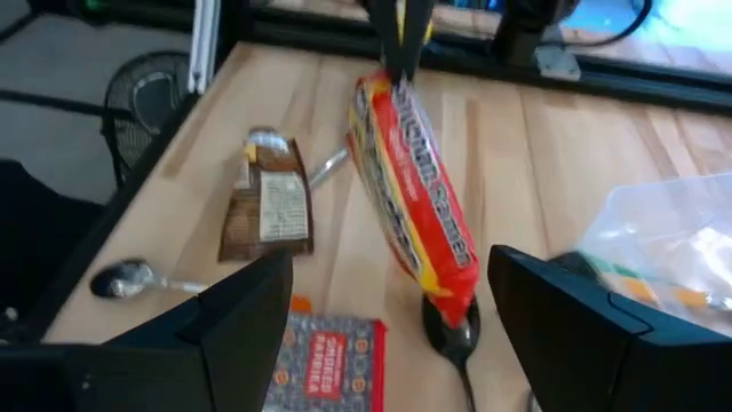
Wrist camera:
(1) Would the hand remain short of the snack bag seen at column 395, row 156 following a 0.09 m forward move along its axis? True or false?
Solution: False.
